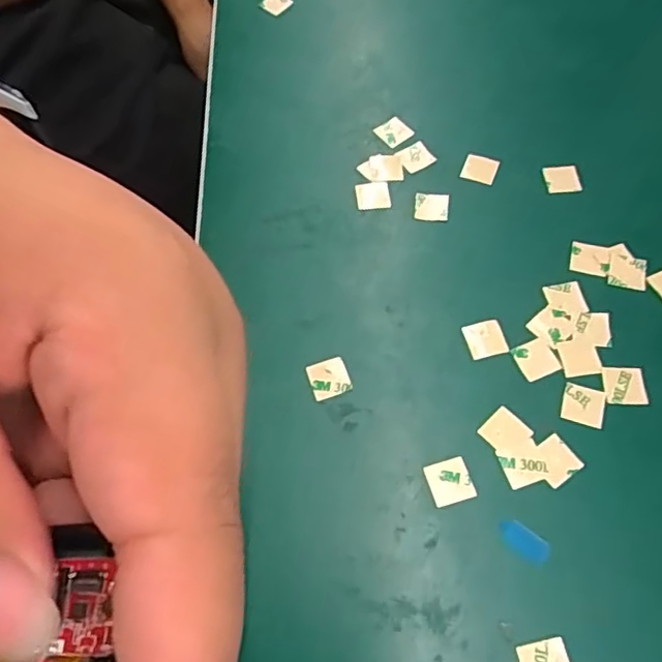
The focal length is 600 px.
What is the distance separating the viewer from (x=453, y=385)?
237 mm

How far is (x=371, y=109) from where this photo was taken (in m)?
0.307

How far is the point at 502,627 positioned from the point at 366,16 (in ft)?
1.041

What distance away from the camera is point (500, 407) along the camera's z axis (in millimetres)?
231

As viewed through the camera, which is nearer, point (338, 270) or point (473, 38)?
point (338, 270)

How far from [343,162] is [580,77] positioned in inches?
5.43

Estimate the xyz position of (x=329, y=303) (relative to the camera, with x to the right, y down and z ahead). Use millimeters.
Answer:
(-1, -12, 255)

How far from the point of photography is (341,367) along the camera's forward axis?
0.790ft

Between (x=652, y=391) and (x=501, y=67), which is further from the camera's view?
(x=501, y=67)

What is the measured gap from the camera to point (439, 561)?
0.207 m

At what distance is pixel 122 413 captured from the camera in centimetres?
8.6

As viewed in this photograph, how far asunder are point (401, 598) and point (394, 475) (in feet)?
0.136

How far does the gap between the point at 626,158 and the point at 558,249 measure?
0.216 ft

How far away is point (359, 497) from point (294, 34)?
263 mm

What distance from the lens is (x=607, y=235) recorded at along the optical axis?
26.7 cm

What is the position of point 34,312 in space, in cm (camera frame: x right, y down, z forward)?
(-4.5, -0.3, 9.1)

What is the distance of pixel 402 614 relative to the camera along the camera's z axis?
199 millimetres

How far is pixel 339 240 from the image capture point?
271 mm

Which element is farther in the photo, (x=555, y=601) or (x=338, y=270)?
(x=338, y=270)

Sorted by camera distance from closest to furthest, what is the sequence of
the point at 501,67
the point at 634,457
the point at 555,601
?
1. the point at 555,601
2. the point at 634,457
3. the point at 501,67

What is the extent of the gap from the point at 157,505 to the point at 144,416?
13 millimetres

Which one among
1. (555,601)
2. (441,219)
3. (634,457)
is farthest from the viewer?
(441,219)

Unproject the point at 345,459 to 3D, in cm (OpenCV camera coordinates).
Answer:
(0.6, 4.8, 22.5)
